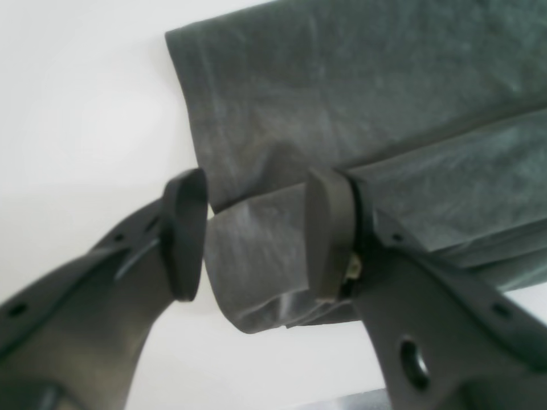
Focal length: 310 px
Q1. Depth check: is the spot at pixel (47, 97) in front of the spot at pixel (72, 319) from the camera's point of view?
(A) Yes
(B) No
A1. (B) No

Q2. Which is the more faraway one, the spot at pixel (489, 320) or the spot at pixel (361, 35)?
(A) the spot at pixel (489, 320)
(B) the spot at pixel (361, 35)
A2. (B) the spot at pixel (361, 35)

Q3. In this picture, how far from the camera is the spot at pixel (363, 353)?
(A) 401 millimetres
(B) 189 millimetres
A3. (B) 189 millimetres

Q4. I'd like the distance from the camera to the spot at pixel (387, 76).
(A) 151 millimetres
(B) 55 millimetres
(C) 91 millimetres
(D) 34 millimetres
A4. (A) 151 millimetres

